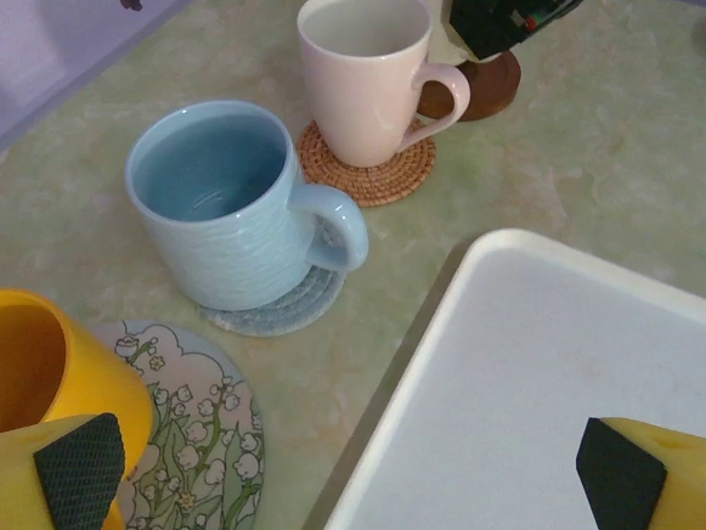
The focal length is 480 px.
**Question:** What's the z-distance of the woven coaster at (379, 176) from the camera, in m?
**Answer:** About 0.353 meters.

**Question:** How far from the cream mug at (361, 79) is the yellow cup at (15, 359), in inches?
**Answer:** About 9.3 inches.

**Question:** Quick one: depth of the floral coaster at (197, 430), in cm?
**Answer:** About 26.6 centimeters.

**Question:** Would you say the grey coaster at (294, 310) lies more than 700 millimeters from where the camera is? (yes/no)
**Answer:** No.

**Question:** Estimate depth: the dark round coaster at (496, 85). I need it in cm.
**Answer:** About 39.8 centimeters.

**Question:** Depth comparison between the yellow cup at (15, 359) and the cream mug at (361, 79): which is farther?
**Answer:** The cream mug.

